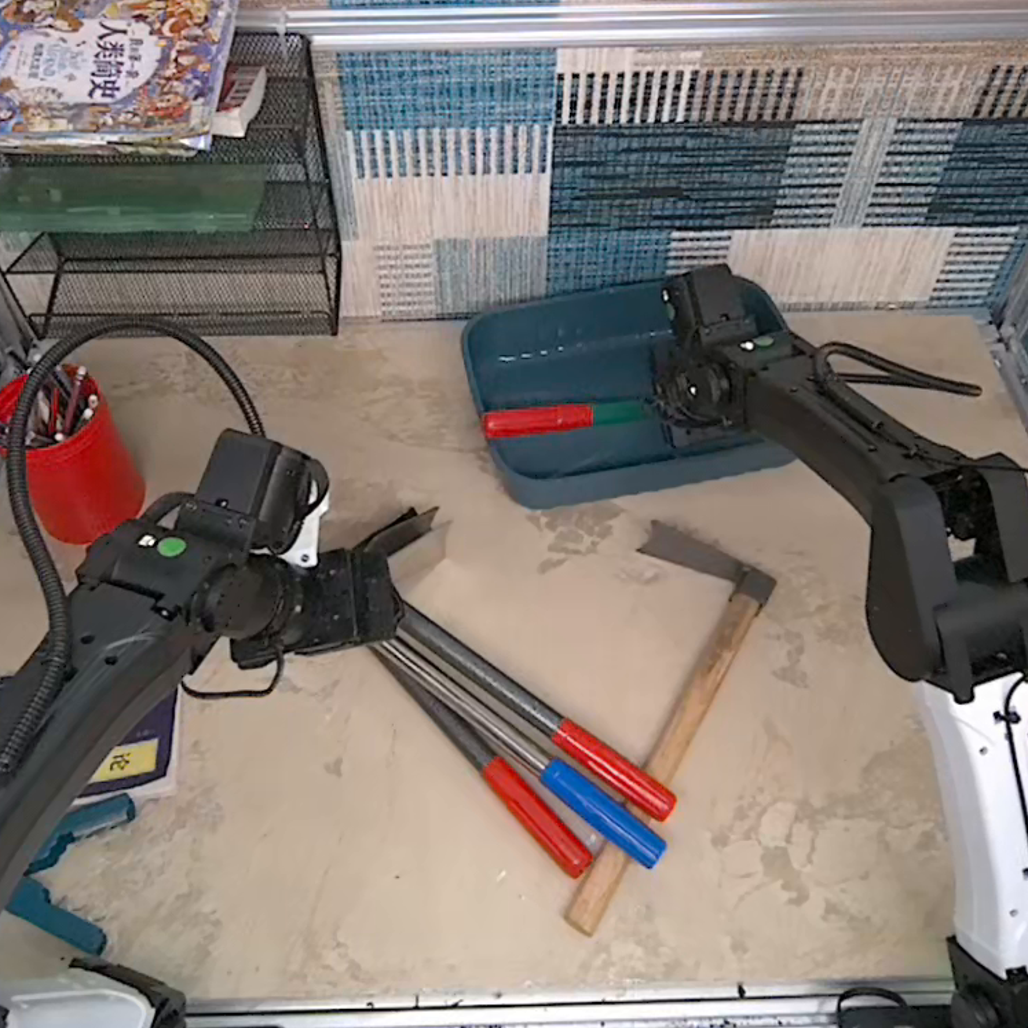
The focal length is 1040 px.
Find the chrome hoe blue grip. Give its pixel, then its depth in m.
(603, 812), 0.824 m
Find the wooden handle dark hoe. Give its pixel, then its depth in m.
(753, 588), 0.985 m
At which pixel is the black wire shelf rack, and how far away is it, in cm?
(79, 285), 121.1 cm
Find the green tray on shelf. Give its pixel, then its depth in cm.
(21, 197), 101.0 cm
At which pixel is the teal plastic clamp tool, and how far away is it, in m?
(32, 899), 0.820 m
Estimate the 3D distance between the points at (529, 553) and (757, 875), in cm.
35.3
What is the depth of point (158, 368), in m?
1.21
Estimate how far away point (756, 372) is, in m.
0.79
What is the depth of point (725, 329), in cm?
86.9
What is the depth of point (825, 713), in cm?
93.4
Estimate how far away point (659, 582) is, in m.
1.02
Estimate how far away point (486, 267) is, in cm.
122.2
